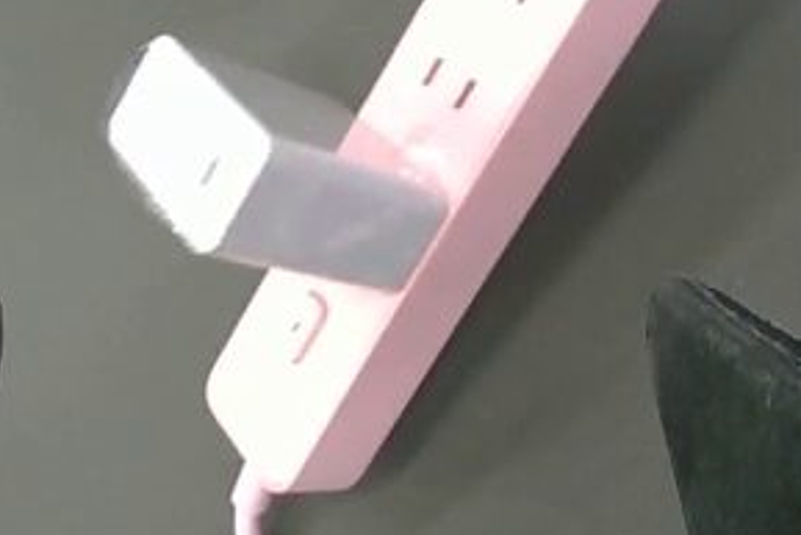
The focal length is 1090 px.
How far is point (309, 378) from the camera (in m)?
0.264
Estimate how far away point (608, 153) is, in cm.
29.8
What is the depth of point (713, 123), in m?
0.291
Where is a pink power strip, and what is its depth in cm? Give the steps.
Position in the image: (511, 48)
Endpoints: (393, 52), (560, 156)
Size in the image = sqrt((560 - 393)^2 + (156 - 52)^2) = 197 px
Physical size: about 4.7 cm
Depth = focal length * physical size / size in the image = 1090 * 4.7 / 197 = 26.0 cm
